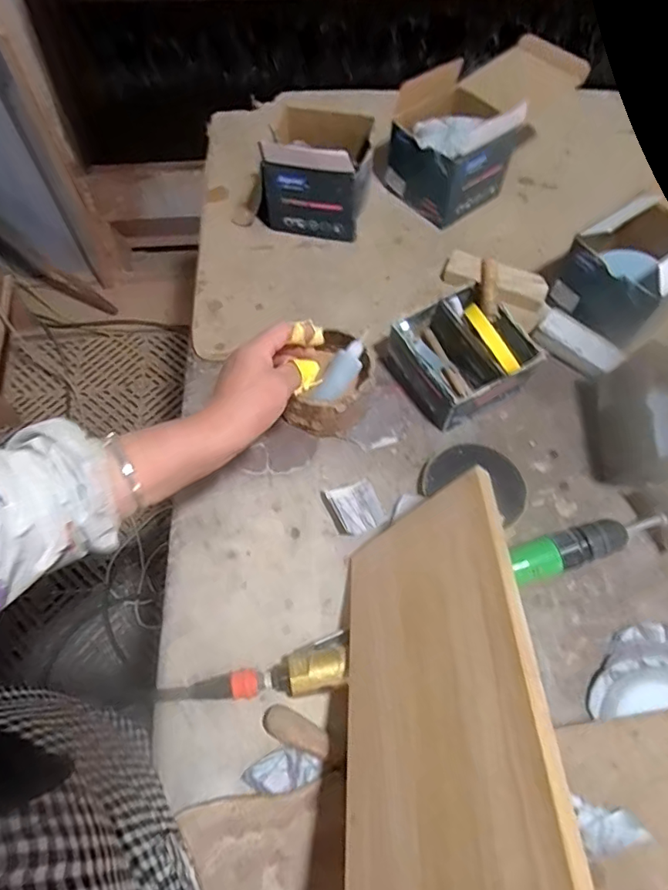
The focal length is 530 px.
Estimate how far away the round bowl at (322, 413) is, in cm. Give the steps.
Endpoints: (353, 338), (306, 432)
Physical size: about 12.9 cm
Size in the image = sqrt((353 - 306)^2 + (432 - 338)^2) = 105 px
Distance from the camera = focal length * physical size / size in the image = 530 * 12.9 / 105 = 65.1 cm
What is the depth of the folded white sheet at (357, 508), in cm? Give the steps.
Endpoints: (344, 486), (366, 534)
Physical size: about 6.1 cm
Size in the image = sqrt((366 - 344)^2 + (534 - 486)^2) = 53 px
Distance from the camera = focal length * physical size / size in the image = 530 * 6.1 / 53 = 61.0 cm
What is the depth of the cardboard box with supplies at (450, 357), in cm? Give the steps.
Endpoints: (407, 395), (510, 314)
Physical size: about 16.2 cm
Size in the image = sqrt((510 - 407)^2 + (395 - 314)^2) = 131 px
Distance from the camera = focal length * physical size / size in the image = 530 * 16.2 / 131 = 65.5 cm
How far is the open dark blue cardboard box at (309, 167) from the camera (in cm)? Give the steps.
Endpoints: (316, 109), (316, 238)
Physical size: about 19.0 cm
Size in the image = 238 - 109 = 129 px
Distance from the camera = focal length * physical size / size in the image = 530 * 19.0 / 129 = 78.1 cm
